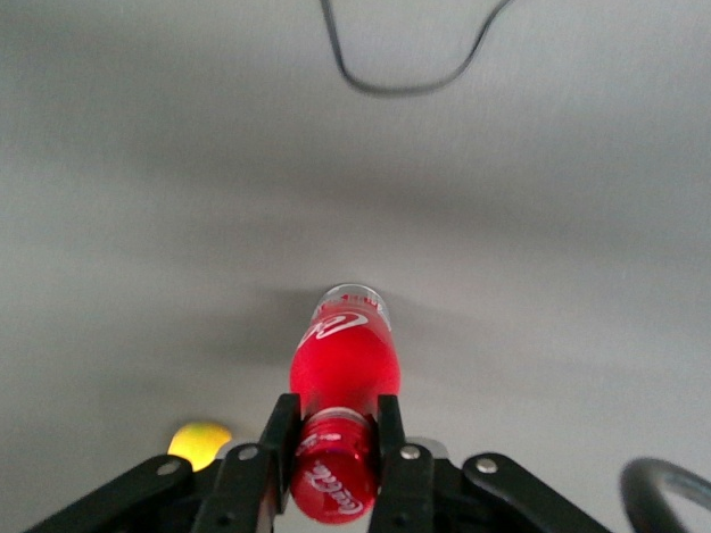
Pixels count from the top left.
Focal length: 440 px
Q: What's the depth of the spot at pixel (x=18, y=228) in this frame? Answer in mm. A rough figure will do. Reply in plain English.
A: The camera depth at the spot at pixel (x=18, y=228) is 289 millimetres.
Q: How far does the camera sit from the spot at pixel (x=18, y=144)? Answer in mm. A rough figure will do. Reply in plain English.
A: The depth of the spot at pixel (x=18, y=144) is 280 millimetres.
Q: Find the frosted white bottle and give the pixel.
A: I can't find the frosted white bottle in this picture.
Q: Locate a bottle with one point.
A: (x=341, y=359)
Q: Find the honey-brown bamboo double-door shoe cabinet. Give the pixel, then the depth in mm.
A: I can't tell, because I don't see any honey-brown bamboo double-door shoe cabinet.
